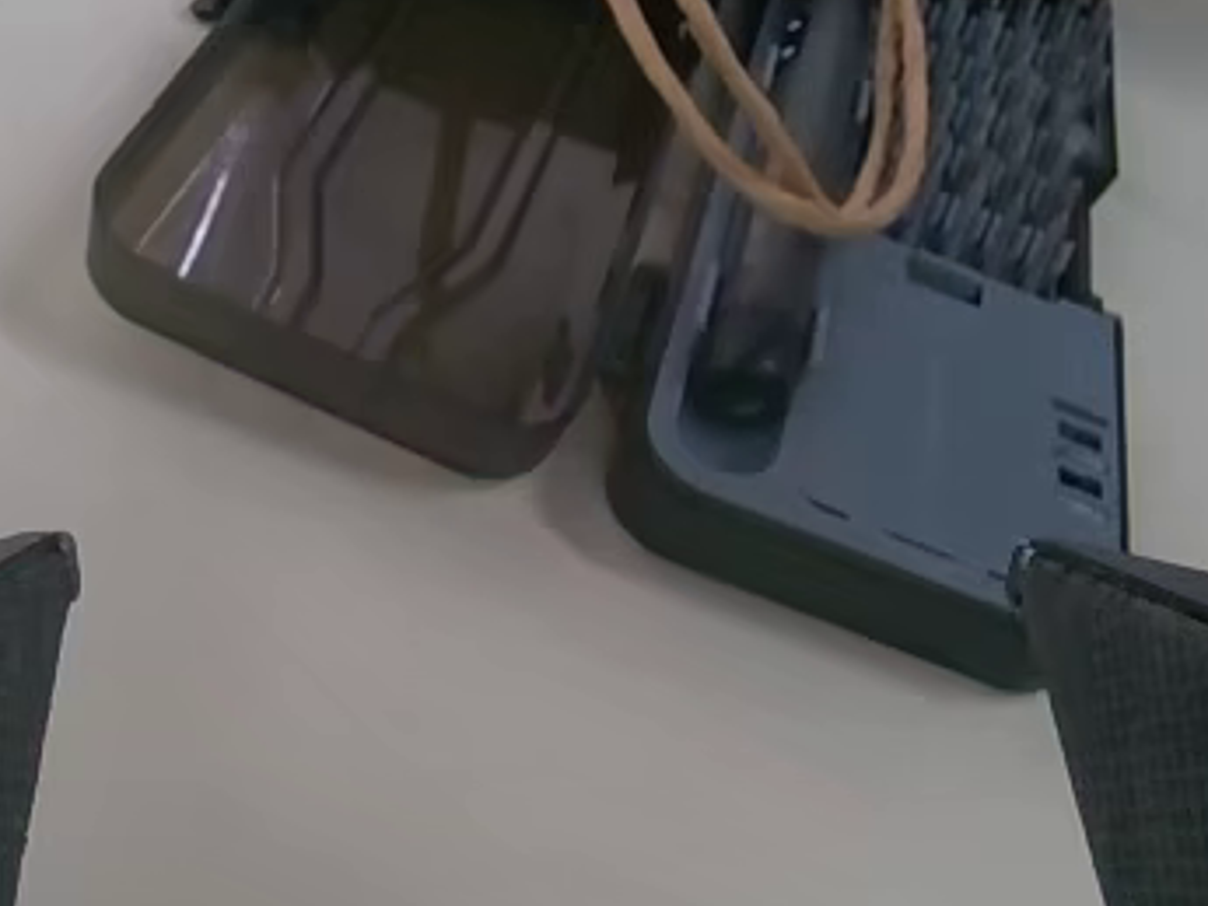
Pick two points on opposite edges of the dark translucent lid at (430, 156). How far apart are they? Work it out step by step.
Physical size: about 8.4 cm
Edges: (199, 50), (634, 251)
Size in pixels = sqrt((634 - 199)^2 + (251 - 50)^2) = 479 px
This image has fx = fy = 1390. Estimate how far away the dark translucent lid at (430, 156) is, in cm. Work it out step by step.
Depth = focal length * physical size / size in pixels = 1390 * 8.4 / 479 = 24.4 cm
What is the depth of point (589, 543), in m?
0.21
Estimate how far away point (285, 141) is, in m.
0.23
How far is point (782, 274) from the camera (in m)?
0.22
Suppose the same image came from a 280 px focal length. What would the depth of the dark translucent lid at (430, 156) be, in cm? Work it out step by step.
Depth = focal length * physical size / size in pixels = 280 * 8.4 / 479 = 4.9 cm
